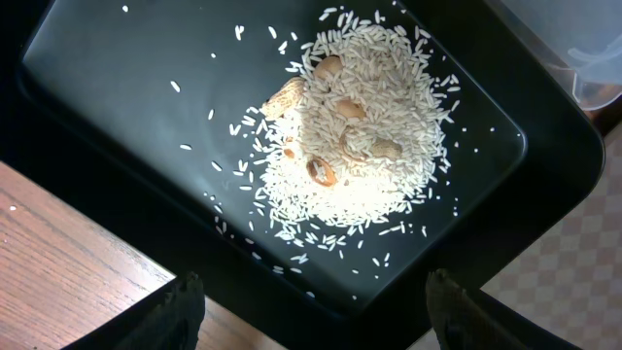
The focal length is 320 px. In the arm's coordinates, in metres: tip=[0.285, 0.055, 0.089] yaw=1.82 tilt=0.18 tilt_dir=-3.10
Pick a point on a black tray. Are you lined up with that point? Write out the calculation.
Black tray: at (547, 184)
Going straight down, the gripper lands at: (306, 189)
Error right in the image ≈ 0.130 m
Error up in the image ≈ 0.009 m
Image right, in the arm's axes = (cos(yaw), sin(yaw)) = (cos(1.82), sin(1.82)) = (-0.247, 0.969)
Image up, in the arm's axes = (-sin(yaw), cos(yaw)) = (-0.969, -0.247)
Move = error right × image right + error up × image up = 0.130 × (-0.247, 0.969) + 0.009 × (-0.969, -0.247) = (-0.041, 0.124) m
New position = tip + move = (0.285, 0.055) + (-0.041, 0.124) = (0.244, 0.179) m
Distance to move = √((-0.041)² + 0.124²) = 0.131 m
Lined up (within 0.02 m)? 0.131 ≥ 0.02, so no
